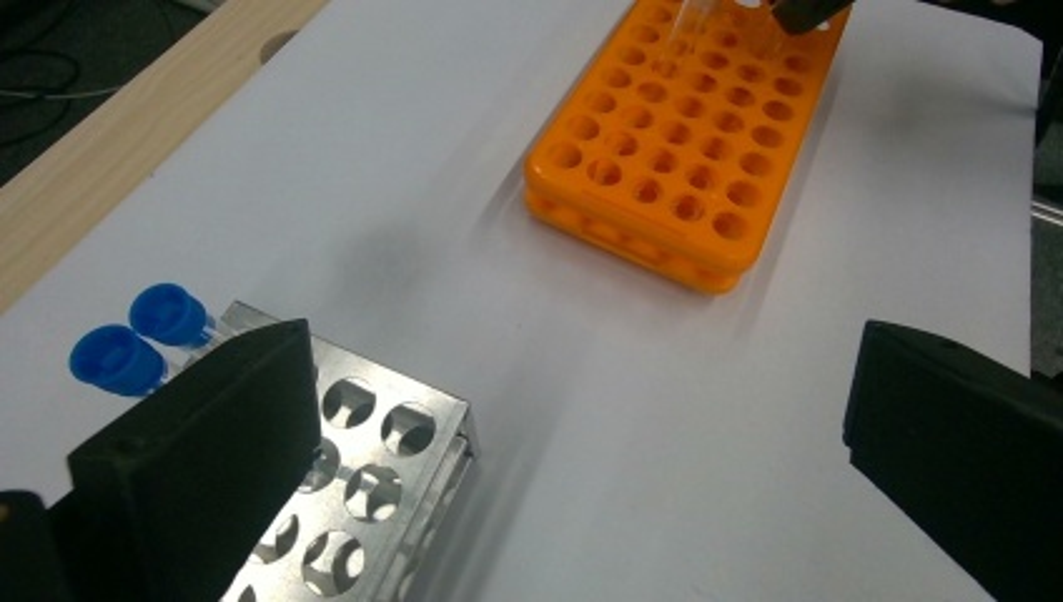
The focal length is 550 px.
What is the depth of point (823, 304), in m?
0.30
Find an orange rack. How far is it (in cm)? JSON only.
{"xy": [663, 156], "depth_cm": 28.9}
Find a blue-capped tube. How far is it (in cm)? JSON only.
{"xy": [116, 362], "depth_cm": 15.0}
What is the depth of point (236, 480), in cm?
6.9
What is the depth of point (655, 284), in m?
0.30
